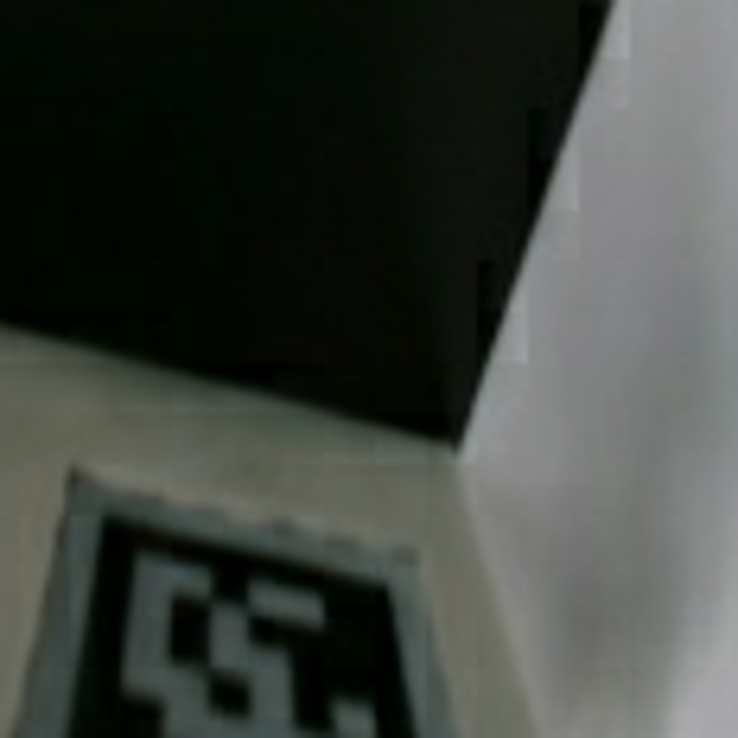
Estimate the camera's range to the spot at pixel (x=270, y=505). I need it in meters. 0.074 meters
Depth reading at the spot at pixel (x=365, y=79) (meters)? 0.082 meters
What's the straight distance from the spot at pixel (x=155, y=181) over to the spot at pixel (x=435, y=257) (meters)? 0.024 meters
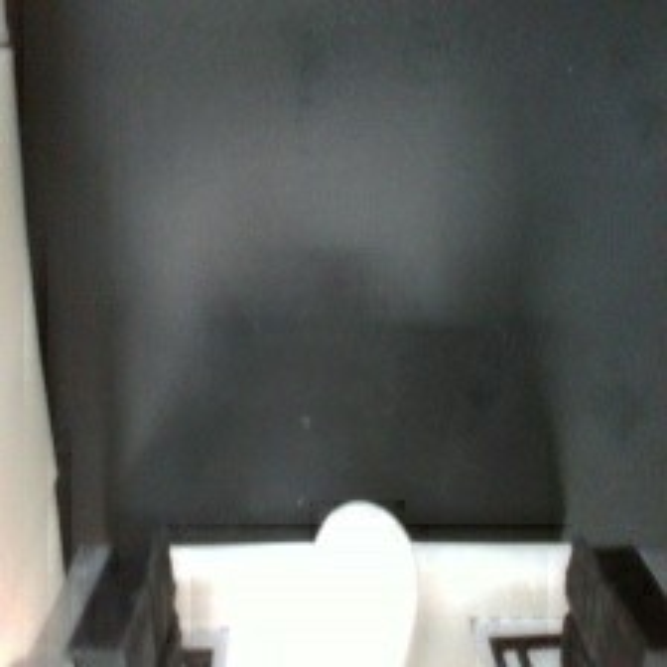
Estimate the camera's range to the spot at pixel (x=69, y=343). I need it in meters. 0.097 meters
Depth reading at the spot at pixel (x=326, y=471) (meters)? 0.109 meters
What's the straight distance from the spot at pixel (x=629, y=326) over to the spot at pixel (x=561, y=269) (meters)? 0.019 meters
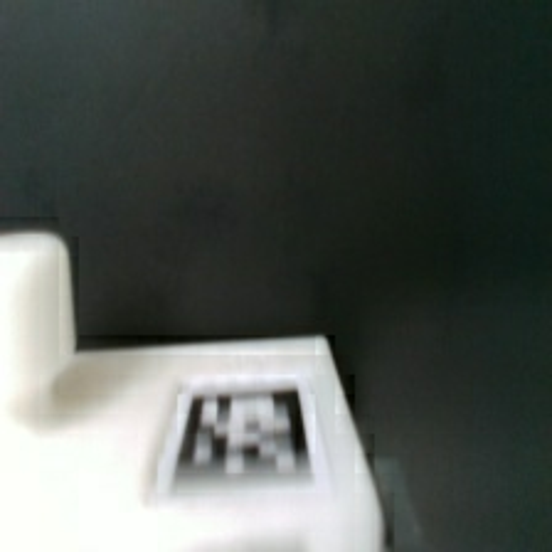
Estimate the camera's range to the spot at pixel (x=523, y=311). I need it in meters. 0.100 meters
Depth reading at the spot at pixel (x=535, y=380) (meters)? 0.103 meters
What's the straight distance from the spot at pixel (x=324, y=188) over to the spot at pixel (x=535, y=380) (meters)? 0.064 meters
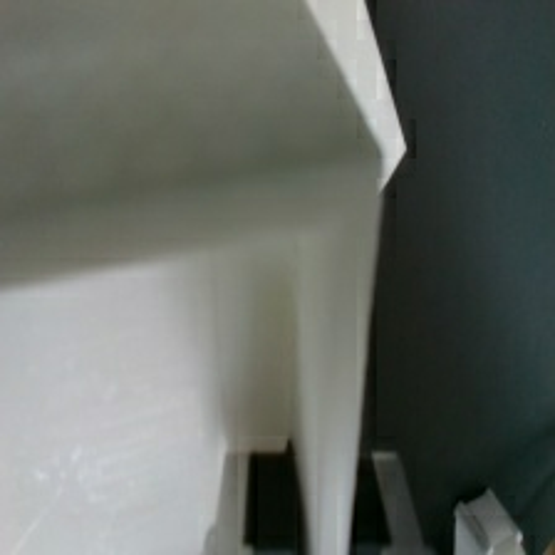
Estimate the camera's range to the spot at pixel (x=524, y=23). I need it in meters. 0.228 meters
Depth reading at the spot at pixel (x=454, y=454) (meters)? 0.347 meters
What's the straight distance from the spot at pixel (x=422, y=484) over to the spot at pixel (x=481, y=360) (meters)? 0.078 meters
